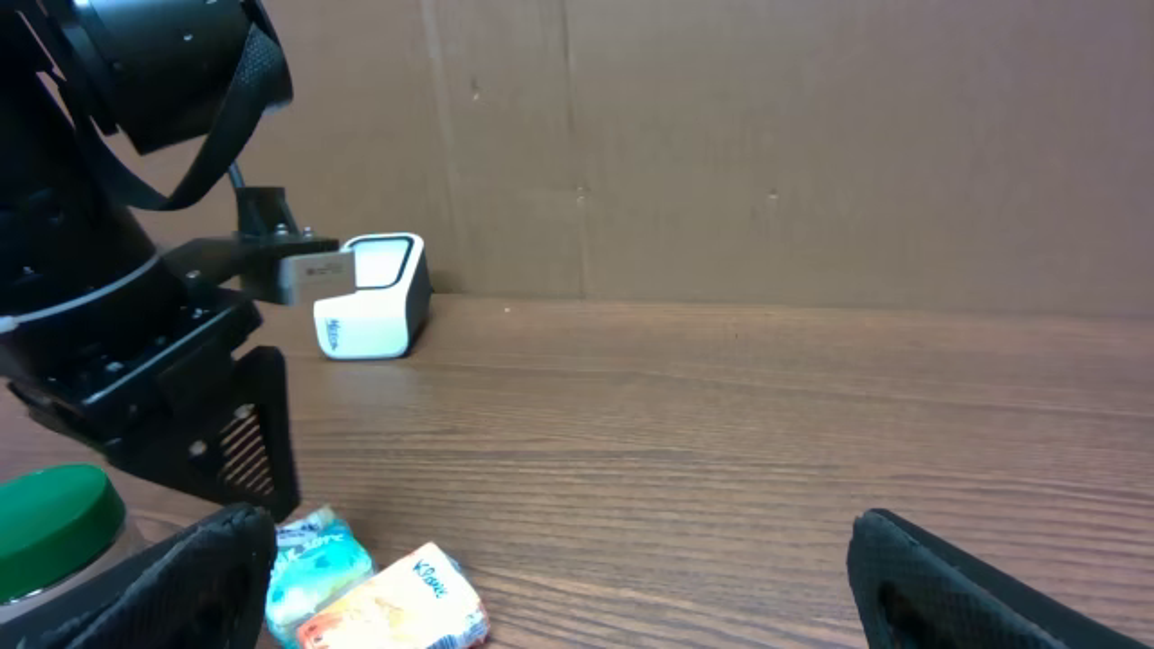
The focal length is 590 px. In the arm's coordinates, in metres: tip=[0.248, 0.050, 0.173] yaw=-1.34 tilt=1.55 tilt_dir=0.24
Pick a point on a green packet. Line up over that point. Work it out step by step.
Green packet: at (321, 565)
Where the gripper would land: below the picture
Gap right in the picture ≈ -0.137 m
Gap up in the picture ≈ 0.137 m
Picture right, in the arm's axes = (cos(yaw), sin(yaw)) = (cos(-1.34), sin(-1.34)) = (0.229, -0.973)
Picture up, in the arm's axes = (-sin(yaw), cos(yaw)) = (0.973, 0.229)
Move = gap right * picture right + gap up * picture up = -0.137 * (0.229, -0.973) + 0.137 * (0.973, 0.229) = (0.102, 0.165) m
New position = tip + move = (0.248, 0.050) + (0.102, 0.165) = (0.350, 0.215) m
Length of the move = sqrt(0.102^2 + 0.165^2) = 0.194 m
Already lined up (within 0.02 m)? 0.194 >= 0.02, so no
